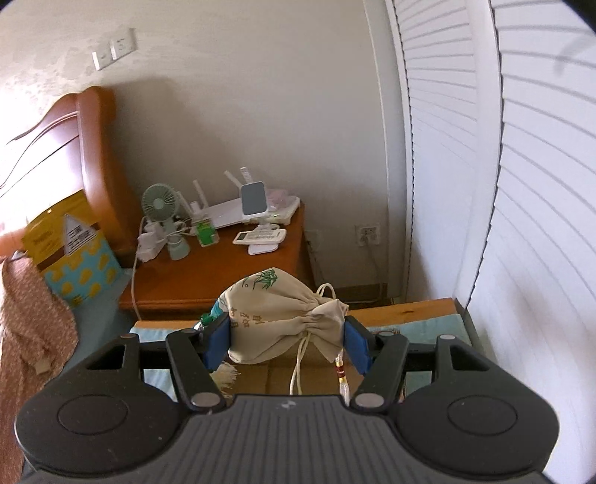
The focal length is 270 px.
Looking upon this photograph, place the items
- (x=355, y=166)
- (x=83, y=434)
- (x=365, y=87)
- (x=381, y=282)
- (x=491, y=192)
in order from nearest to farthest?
1. (x=83, y=434)
2. (x=491, y=192)
3. (x=365, y=87)
4. (x=355, y=166)
5. (x=381, y=282)

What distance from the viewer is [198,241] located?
0.78 meters

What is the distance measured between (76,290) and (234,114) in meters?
0.71

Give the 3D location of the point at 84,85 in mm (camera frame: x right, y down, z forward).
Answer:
(-717, -601, 639)

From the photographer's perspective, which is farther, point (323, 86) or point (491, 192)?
point (323, 86)

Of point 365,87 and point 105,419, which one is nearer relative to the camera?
point 105,419

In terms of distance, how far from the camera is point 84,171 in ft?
2.15

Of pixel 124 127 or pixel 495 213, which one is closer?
pixel 495 213

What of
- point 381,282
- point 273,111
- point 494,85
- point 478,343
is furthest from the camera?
point 381,282

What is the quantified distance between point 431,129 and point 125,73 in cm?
89.1

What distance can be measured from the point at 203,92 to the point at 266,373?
29.53 inches

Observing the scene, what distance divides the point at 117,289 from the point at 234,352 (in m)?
0.77

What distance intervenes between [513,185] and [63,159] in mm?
1136

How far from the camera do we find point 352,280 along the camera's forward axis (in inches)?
41.21

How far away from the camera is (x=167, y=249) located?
0.79 meters

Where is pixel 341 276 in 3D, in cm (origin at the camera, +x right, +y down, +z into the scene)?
(19.9, 7.5, 103.6)

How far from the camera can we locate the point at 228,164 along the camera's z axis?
81.5cm

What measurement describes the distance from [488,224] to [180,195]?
31.08 inches

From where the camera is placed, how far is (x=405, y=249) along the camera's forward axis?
0.88 m

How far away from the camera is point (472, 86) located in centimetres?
26.5

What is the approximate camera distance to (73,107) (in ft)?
1.98

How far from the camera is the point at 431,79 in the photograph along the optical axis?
15.82 inches

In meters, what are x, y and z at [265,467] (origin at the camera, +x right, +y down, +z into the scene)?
(-0.004, 0.036, 0.037)
